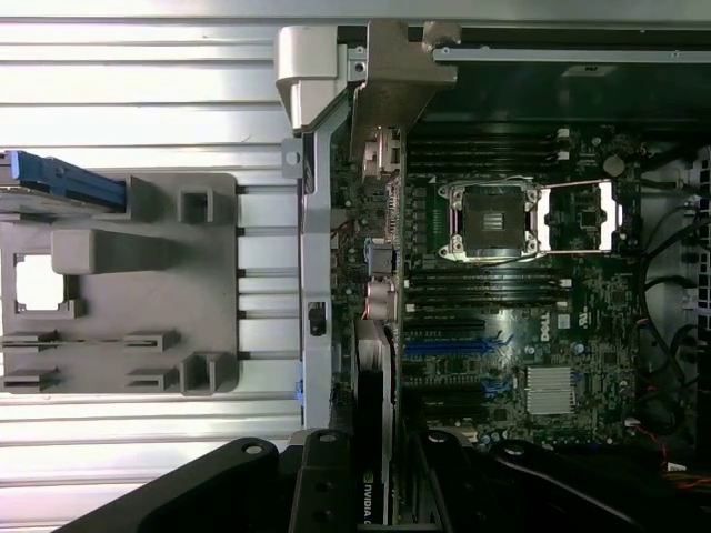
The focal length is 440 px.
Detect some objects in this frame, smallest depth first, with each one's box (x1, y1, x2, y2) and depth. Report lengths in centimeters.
open computer chassis: [284, 21, 711, 523]; 40.3 cm
green computer motherboard: [332, 123, 645, 446]; 40.4 cm

